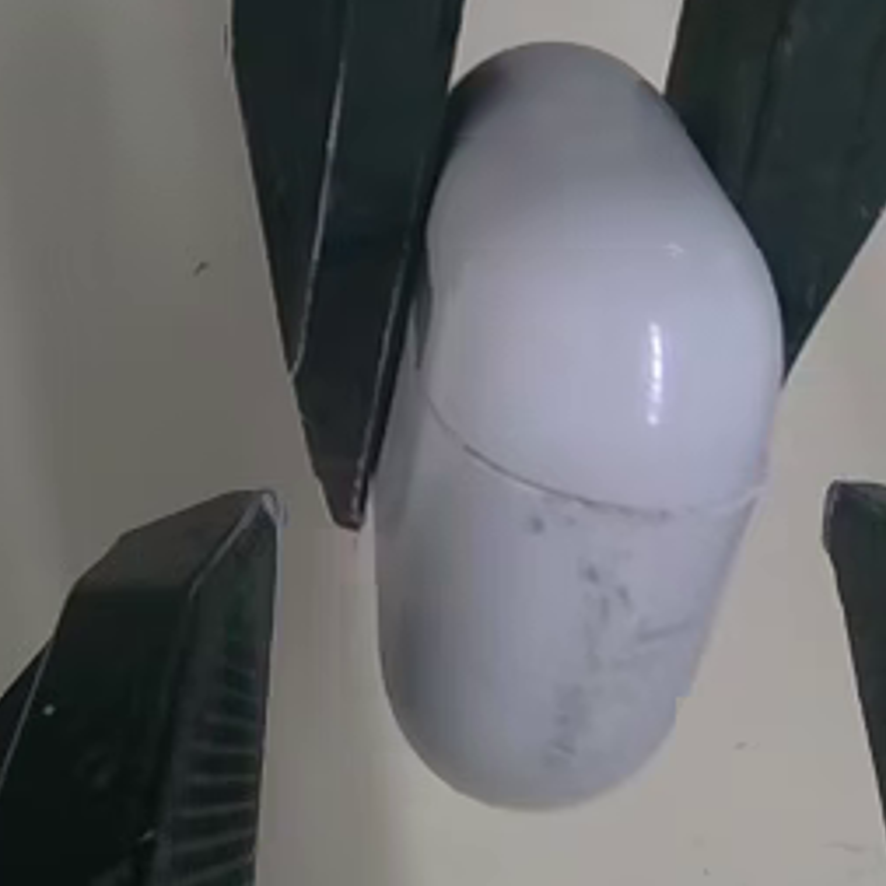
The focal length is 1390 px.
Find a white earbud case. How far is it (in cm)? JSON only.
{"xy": [579, 492], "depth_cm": 7.6}
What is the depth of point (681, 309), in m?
0.078
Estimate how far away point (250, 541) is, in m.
0.084
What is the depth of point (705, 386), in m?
0.077
